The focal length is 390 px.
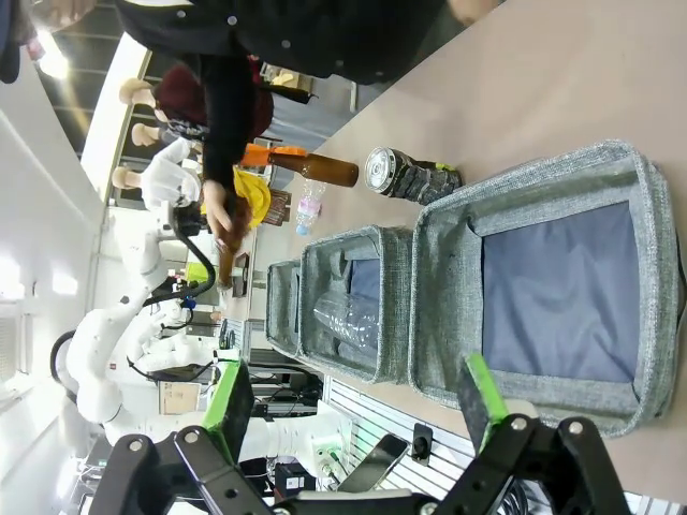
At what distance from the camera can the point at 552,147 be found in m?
0.372

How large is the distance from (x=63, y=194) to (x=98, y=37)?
10.263ft

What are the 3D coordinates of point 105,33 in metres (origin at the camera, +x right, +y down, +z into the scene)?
(-3.682, -3.569, 4.428)

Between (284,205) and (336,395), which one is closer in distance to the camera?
(336,395)

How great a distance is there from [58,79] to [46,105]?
1.604 metres

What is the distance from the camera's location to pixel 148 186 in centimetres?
219.5

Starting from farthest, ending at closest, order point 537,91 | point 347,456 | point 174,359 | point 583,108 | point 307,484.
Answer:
point 174,359 > point 307,484 > point 347,456 > point 537,91 > point 583,108

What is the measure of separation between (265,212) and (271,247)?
242mm

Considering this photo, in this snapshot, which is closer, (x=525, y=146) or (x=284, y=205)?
(x=525, y=146)

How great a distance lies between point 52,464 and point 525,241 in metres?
4.401

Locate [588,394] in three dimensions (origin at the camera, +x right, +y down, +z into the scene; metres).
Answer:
(0.222, 0.117, 0.292)

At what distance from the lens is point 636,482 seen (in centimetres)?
23.2

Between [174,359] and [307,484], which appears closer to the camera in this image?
[307,484]

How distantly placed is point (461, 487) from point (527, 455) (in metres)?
0.030

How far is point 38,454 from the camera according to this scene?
95.68 inches

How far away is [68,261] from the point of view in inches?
143.77

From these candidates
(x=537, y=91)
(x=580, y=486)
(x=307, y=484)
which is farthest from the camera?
(x=307, y=484)

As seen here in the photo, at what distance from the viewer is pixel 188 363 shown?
2418 millimetres

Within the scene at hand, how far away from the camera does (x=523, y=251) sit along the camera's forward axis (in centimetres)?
39.6

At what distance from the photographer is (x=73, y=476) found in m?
3.353

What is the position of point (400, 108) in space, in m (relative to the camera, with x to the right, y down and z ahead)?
(0.104, -0.288, 0.674)

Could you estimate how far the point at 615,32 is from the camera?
0.282 m

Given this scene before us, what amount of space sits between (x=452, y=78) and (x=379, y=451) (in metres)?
0.672
